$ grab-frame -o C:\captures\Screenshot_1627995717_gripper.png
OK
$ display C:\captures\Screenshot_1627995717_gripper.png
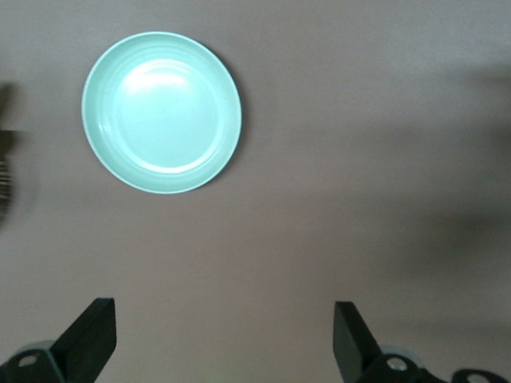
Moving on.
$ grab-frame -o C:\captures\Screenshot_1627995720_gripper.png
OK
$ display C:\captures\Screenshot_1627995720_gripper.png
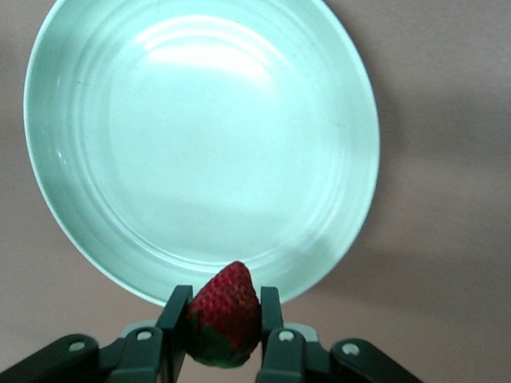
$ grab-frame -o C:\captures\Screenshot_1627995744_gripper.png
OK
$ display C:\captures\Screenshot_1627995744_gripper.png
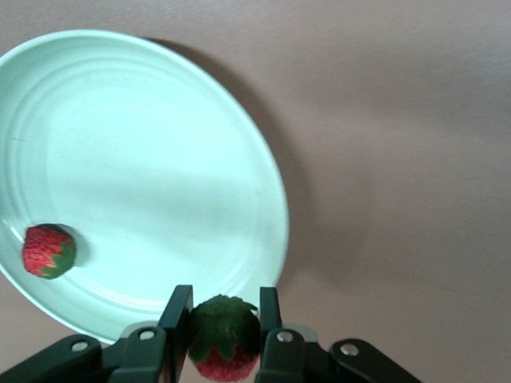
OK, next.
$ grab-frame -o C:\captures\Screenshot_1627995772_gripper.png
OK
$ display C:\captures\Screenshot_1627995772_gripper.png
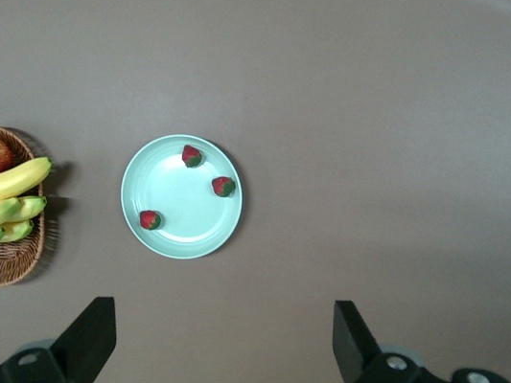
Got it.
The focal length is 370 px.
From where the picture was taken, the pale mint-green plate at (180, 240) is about 61.5 cm away.
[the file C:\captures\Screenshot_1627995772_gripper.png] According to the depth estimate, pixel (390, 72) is 55.6 cm from the camera.
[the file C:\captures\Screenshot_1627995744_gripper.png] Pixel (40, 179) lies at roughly 23.5 cm from the camera.
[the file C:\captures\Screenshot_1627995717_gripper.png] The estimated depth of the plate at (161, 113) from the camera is 47.4 cm.
